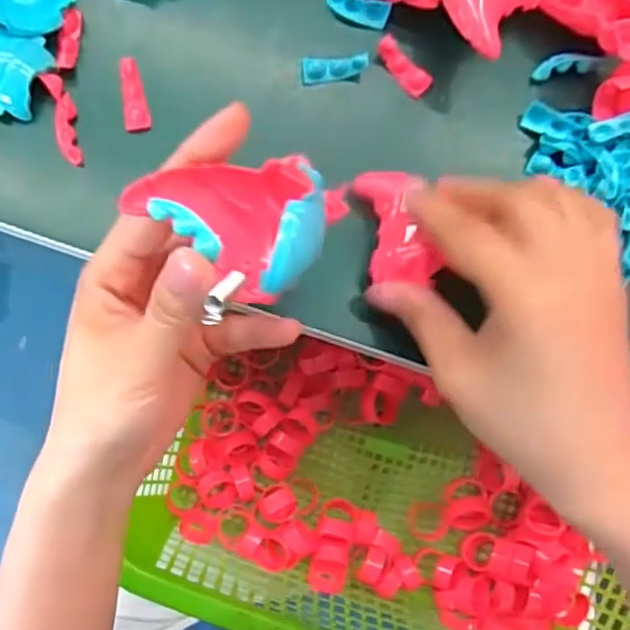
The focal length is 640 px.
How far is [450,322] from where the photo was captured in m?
0.286

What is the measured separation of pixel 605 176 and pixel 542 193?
0.202 feet

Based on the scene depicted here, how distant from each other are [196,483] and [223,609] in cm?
9.9

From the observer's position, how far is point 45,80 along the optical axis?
0.981ft

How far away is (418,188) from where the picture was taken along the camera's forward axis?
0.984 feet

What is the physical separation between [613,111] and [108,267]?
0.816 feet

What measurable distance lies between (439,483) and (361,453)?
0.058 meters

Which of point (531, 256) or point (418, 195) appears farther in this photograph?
point (418, 195)

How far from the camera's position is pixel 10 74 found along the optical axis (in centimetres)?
29.7

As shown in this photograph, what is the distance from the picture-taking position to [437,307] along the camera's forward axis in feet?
0.955

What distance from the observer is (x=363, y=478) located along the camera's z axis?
1.501 ft

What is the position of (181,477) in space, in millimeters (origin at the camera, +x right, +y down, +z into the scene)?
(-95, 117, 434)

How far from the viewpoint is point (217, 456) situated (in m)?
0.433

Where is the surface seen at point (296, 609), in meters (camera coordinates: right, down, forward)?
(-0.011, 0.185, 0.379)

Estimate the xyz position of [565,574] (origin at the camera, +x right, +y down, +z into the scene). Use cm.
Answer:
(16.0, 17.2, 42.4)

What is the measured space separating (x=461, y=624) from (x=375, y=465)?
0.119 m

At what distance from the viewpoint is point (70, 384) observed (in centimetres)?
24.0

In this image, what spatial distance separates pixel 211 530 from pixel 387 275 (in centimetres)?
22.3

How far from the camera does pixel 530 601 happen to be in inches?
16.72
